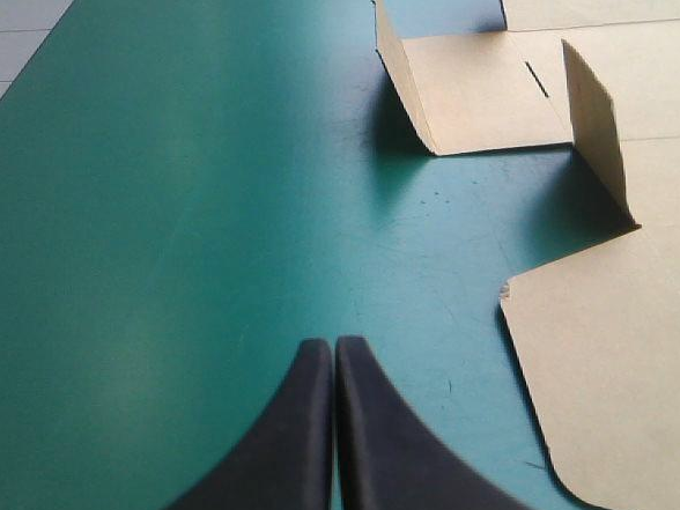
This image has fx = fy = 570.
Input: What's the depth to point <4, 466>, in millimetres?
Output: Point <4, 466> sits about 277 mm away.
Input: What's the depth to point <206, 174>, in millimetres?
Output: Point <206, 174> sits about 422 mm away.
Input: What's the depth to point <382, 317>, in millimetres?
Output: Point <382, 317> sits about 327 mm away.
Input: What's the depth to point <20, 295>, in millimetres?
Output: Point <20, 295> sits about 347 mm away.
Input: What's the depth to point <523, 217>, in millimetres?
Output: Point <523, 217> sits about 378 mm away.
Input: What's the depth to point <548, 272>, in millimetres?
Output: Point <548, 272> sits about 345 mm away.
